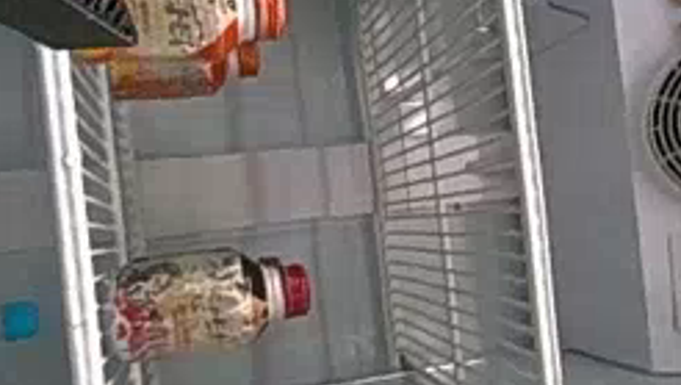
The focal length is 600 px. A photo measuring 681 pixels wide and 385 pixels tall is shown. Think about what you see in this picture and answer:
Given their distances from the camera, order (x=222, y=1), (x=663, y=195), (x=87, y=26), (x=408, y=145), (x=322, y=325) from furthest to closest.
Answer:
(x=322, y=325), (x=408, y=145), (x=663, y=195), (x=222, y=1), (x=87, y=26)

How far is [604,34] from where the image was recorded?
0.61 m

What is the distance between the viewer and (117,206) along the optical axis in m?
0.50

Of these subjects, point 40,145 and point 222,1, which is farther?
point 40,145

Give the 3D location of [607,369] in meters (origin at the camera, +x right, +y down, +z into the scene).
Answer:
(0.289, 0.192, 0.631)

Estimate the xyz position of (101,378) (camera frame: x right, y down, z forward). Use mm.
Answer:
(-134, 104, 334)

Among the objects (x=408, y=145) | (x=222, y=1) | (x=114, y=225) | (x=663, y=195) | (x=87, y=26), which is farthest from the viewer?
(x=408, y=145)

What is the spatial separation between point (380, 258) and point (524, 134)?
36.9 cm

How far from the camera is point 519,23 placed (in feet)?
1.32

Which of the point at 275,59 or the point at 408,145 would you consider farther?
the point at 275,59

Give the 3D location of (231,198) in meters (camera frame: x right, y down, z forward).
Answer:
(-0.125, 0.007, 0.699)

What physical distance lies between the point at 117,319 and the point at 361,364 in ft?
1.35

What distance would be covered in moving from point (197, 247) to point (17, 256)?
0.19 m

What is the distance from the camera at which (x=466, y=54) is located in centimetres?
50.3

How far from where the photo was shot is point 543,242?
39.6 centimetres

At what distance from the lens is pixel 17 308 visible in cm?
50.2

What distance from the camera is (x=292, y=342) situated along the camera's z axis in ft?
2.36

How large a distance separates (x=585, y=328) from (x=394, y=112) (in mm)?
336

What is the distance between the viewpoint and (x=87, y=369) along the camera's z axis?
0.33 m

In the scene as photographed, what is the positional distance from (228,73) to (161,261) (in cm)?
22.4

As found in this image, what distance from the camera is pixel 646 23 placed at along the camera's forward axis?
22.96 inches

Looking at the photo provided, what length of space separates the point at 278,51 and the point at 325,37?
0.203ft
